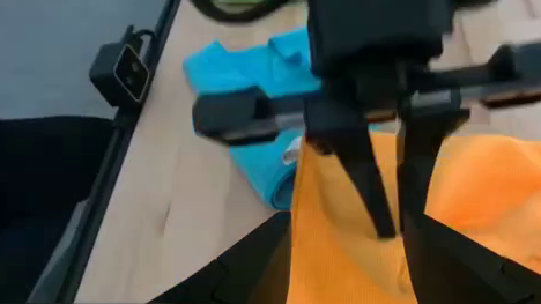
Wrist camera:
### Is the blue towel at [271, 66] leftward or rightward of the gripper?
left

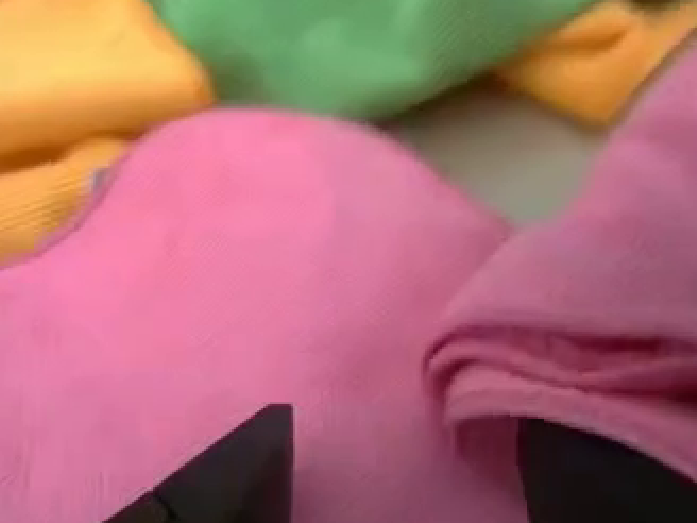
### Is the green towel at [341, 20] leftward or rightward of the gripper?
left

